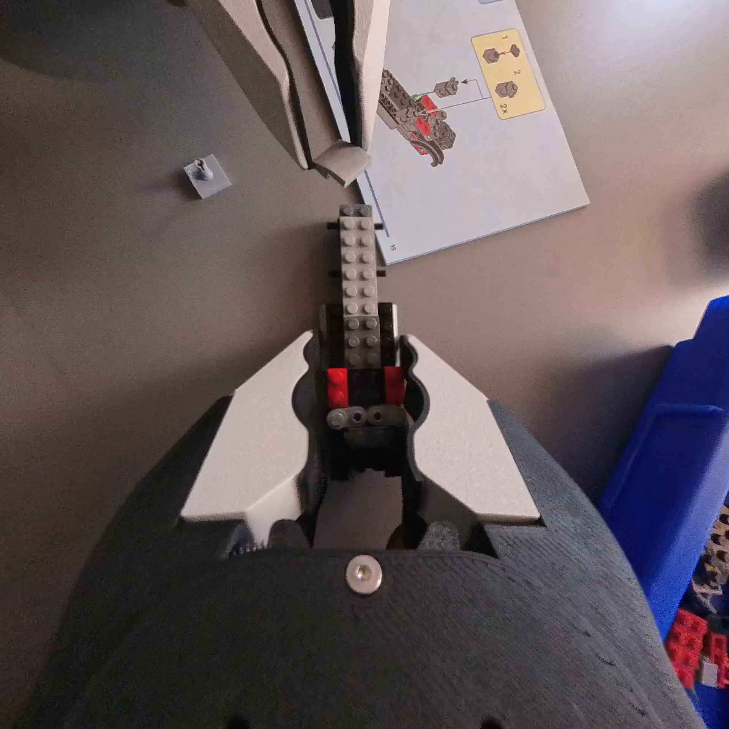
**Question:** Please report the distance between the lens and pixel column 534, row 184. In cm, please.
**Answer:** That's 17.3 centimetres.

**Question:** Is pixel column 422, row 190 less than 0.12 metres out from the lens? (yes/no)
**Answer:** no

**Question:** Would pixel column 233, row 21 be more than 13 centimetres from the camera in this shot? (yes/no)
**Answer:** no

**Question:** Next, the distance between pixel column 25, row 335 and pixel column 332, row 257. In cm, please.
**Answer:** I'd say 14.6 centimetres.

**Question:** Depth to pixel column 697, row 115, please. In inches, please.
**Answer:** About 7.4 inches from the camera.

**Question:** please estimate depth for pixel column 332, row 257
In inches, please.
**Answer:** I'd estimate 6.2 inches.

